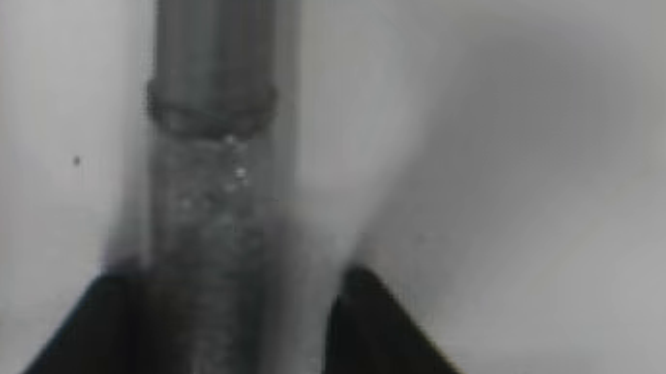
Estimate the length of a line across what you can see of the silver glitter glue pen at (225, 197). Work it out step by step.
True size: about 1.4 cm
Edge pixels: (152, 197), (274, 198)
Apparent size = sqrt((274 - 152)^2 + (198 - 197)^2) = 122 px
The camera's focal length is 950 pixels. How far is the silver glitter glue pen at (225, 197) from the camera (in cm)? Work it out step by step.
Depth = focal length * true size / apparent size = 950 * 1.4 / 122 = 10.9 cm
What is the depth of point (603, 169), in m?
0.11
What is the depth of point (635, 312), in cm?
12.1
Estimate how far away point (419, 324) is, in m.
0.12
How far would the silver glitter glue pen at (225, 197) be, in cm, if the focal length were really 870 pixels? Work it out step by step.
Depth = focal length * true size / apparent size = 870 * 1.4 / 122 = 10.0 cm
